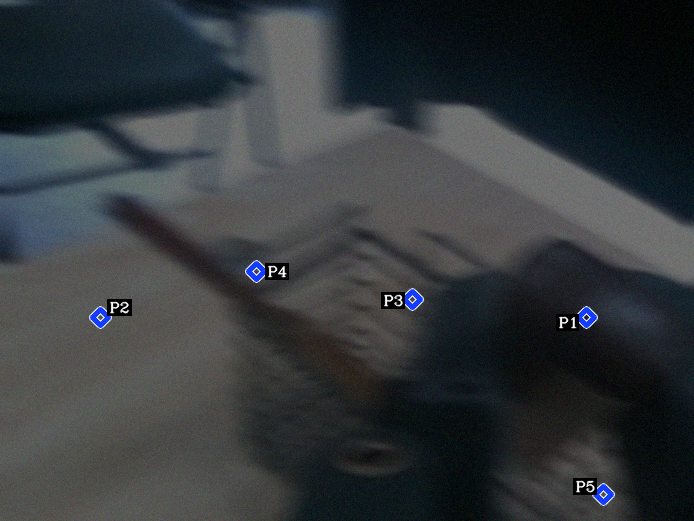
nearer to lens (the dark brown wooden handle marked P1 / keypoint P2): The dark brown wooden handle marked P1
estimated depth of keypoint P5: 40.9 centimeters
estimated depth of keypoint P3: 54.0 centimeters
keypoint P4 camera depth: 56.8 centimeters
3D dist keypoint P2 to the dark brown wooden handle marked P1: 48.1 centimeters
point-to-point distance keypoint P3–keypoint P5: 19.3 centimeters
